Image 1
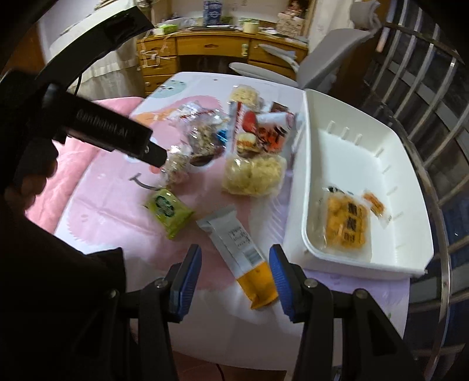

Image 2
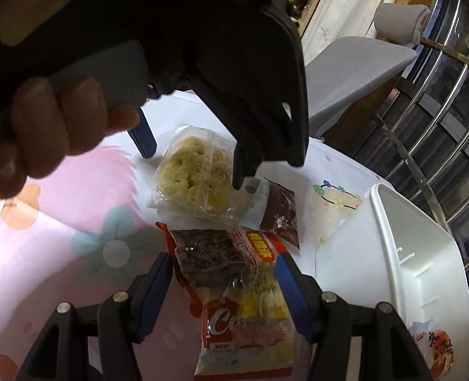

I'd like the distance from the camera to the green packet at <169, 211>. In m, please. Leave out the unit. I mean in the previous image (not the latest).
0.221
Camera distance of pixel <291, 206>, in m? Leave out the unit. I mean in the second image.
0.190
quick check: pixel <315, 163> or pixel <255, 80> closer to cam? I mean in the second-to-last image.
pixel <315, 163>
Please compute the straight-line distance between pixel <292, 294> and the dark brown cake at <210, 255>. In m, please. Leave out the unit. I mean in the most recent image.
0.055
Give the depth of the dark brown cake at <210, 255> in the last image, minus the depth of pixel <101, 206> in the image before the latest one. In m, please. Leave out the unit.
-0.113
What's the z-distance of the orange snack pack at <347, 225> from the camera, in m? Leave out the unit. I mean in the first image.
0.195
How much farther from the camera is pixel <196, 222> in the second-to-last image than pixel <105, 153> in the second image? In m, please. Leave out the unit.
0.040
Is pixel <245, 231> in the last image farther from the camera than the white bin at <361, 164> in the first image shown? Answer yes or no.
No.
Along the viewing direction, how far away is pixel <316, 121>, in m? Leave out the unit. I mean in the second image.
0.430
